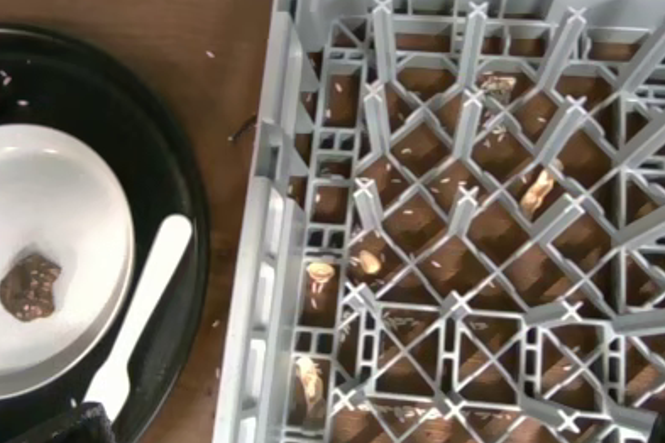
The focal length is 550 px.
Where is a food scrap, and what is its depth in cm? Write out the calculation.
Position in the image: (31, 284)
Edge pixels: (12, 315), (52, 263)
Size in the image = sqrt((52 - 12)**2 + (315 - 263)**2) = 66 px
Physical size ~ 4.1 cm
Distance from the camera = focal length * physical size / size in the image = 550 * 4.1 / 66 = 34.2 cm
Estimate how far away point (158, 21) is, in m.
0.422
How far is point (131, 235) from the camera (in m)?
0.369
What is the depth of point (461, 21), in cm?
38.4
